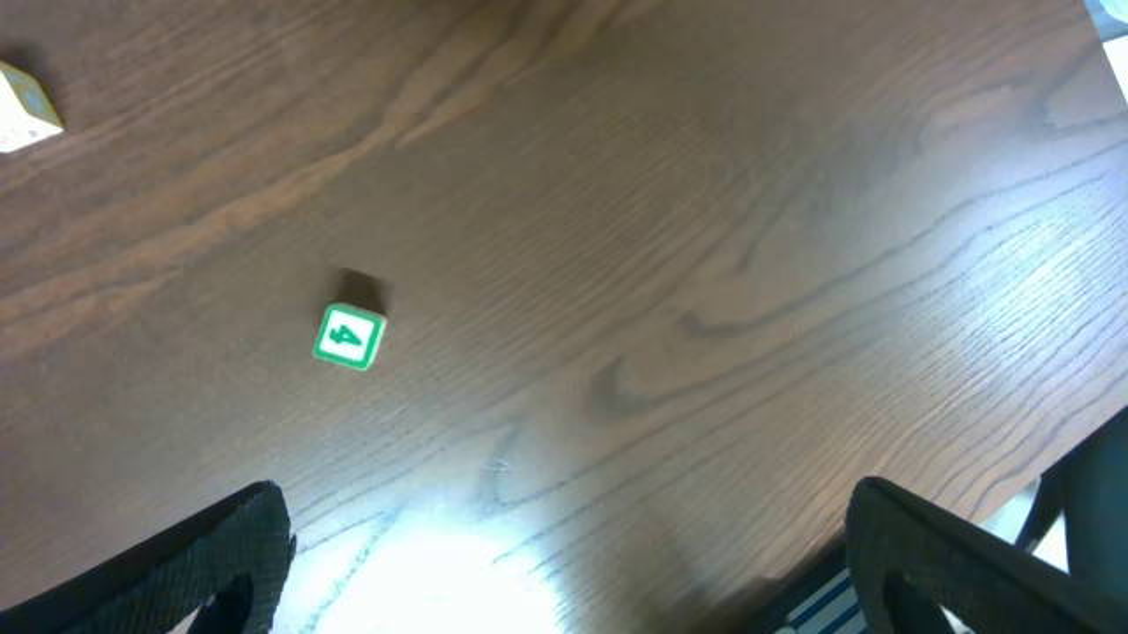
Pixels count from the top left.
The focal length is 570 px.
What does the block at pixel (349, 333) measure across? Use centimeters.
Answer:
about 3.0 centimeters
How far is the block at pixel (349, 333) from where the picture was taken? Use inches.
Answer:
about 12.1 inches
